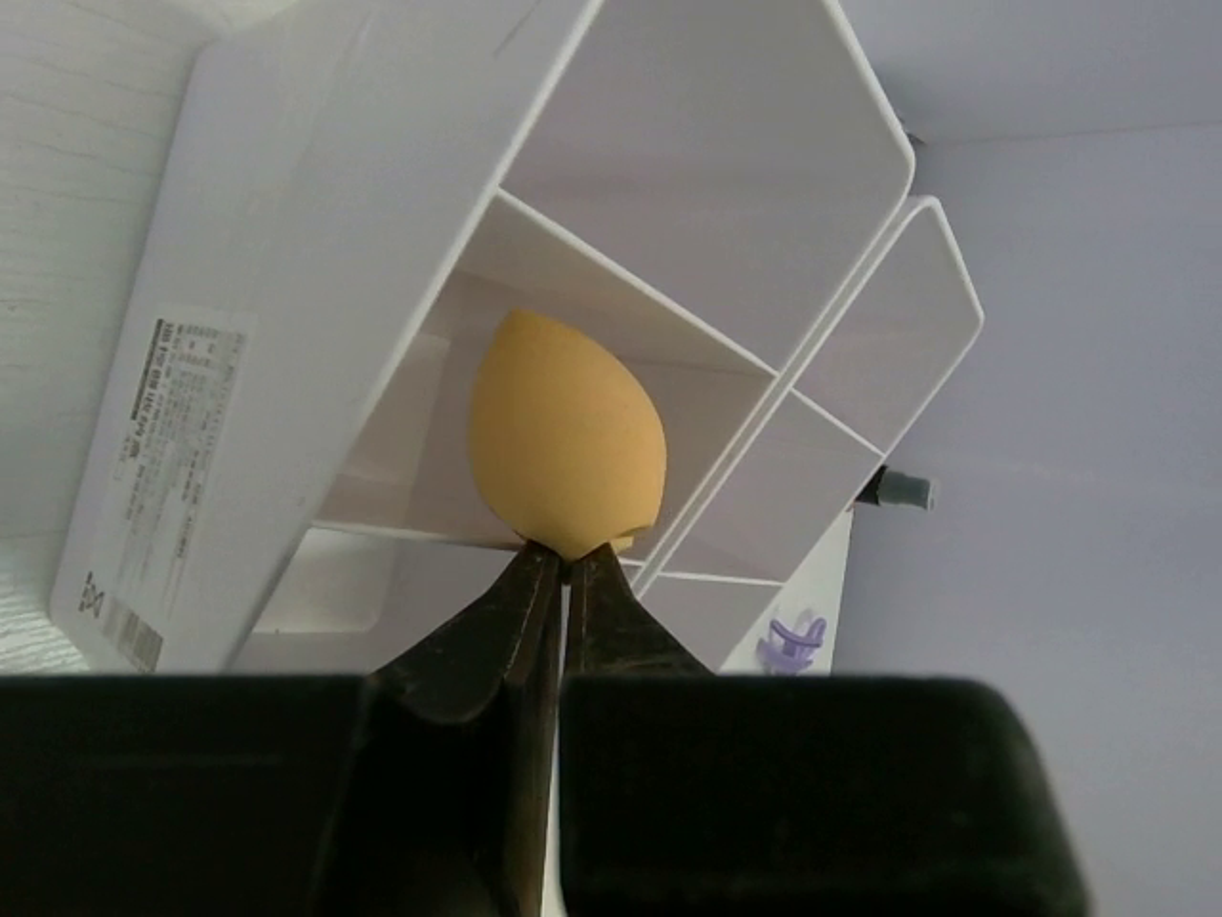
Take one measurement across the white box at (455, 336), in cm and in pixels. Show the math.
Actual size ≈ 23.5 cm
Edge pixels: (123, 336), (972, 336)
Size in pixels = 972 − 123 = 849 px
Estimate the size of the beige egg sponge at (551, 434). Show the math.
Actual size ≈ 3.8 cm
Edge pixels: (473, 396), (661, 489)
Size in pixels = √((661 − 473)² + (489 − 396)²) = 210 px
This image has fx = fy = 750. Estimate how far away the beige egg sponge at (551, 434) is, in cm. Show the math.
Distance = focal length × actual size ÷ size in pixels = 750 × 3.8 ÷ 210 = 13.6 cm
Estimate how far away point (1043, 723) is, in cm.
57.7
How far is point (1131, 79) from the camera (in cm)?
42.4
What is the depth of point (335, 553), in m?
0.218
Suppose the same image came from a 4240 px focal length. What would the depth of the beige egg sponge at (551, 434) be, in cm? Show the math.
Distance = focal length × actual size ÷ size in pixels = 4240 × 3.8 ÷ 210 = 76.7 cm
